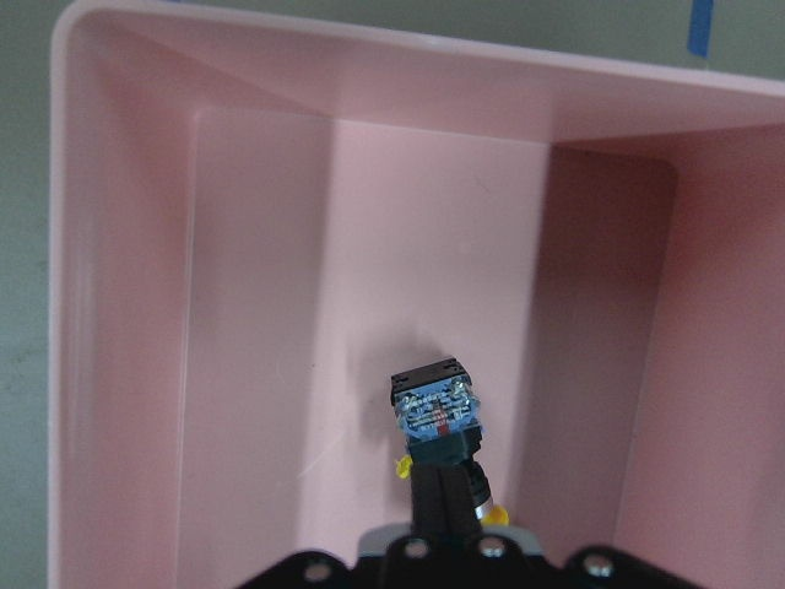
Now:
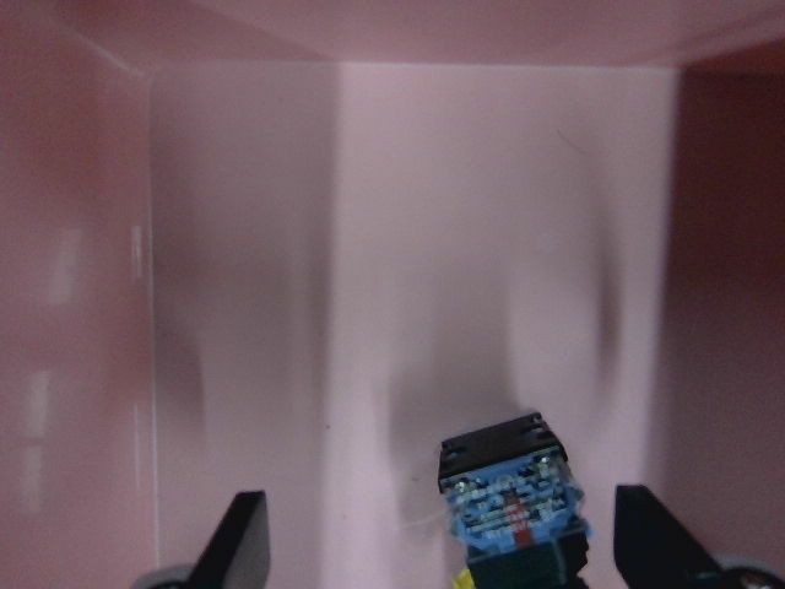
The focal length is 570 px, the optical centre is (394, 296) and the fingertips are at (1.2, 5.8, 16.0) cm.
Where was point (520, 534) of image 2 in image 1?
[441, 428]
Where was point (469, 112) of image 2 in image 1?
[419, 161]
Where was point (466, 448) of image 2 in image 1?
[408, 378]
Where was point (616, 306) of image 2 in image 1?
[505, 291]
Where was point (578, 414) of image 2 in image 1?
[478, 359]
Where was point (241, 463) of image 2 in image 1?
[247, 386]
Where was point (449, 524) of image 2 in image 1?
[398, 422]
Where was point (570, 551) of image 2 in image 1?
[471, 439]
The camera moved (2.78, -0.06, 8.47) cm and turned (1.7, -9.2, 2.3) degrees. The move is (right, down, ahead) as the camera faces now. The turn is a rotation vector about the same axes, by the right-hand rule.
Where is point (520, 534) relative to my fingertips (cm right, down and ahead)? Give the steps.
Same point in image 1: (441, 428)
Lens distortion: small
Corrected for the turn = (441, 428) rotated by (-1.7, 9.2, -2.3) degrees = (542, 446)
Disparity in y = 446 − 534 = -88 px
Pixels from centre = 446 − 296 = 150 px
Depth = (focal length × move down − pixels from centre × move ahead) / disparity = (570 × (-0.06) − 150 × 8.47) / (-88) = (-34.2 − 1270.5) / (-88) = -1304.7 / (-88) = 14.8 cm
Right of the camera = (x − centre x) × depth / focal length = (520 − 394) × 14.8 / 570 = 3.3 cm
Down from the camera = (y − centre y) × depth / focal length = (534 − 296) × 14.8 / 570 = 6.2 cm
Offset = (right, down, depth) − fingertips = (3.3, 6.2, 14.8) − (1.2, 5.8, 16.0) = (2.1, 0.4, -1.2) cm
Between the fingers? maybe
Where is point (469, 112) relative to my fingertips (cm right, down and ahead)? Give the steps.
Same point in image 1: (419, 161)
Lens distortion: small
Corrected for the turn = (419, 161) rotated by (-1.7, 9.2, -2.3) degrees = (506, 174)
Disparity in y = 174 − 112 = 62 px
Pixels from centre = 174 − 296 = -122 px
Depth = (focal length × move down − pixels from centre × move ahead) / disparity = (570 × (-0.06) − (-122) × 8.47) / 62 = (-34.2 − (-1033.34)) / 62 = 999.14 / 62 = 16.1 cm
Right of the camera = (x − centre x) × depth / focal length = (469 − 394) × 16.1 / 570 = 2.1 cm
Down from the camera = (y − centre y) × depth / focal length = (112 − 296) × 16.1 / 570 = -5.2 cm
Offset = (right, down, depth) − fingertips = (2.1, -5.2, 16.1) − (1.2, 5.8, 16.0) = (0.9, -11.0, 0.1) cm
Between the fingers? no
